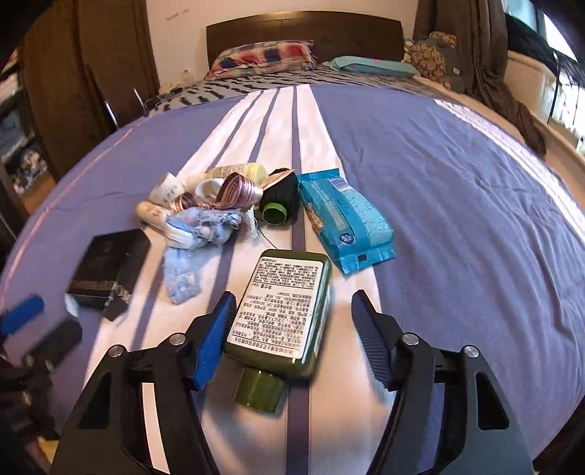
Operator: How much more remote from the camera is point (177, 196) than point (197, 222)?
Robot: Roughly 4.0 centimetres.
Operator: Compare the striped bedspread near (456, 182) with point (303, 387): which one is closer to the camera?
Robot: Point (303, 387) is closest.
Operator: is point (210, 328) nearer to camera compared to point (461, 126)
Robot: Yes
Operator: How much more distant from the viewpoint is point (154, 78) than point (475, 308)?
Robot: Around 119.8 centimetres deeper.
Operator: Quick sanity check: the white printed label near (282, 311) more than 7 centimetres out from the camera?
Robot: Yes
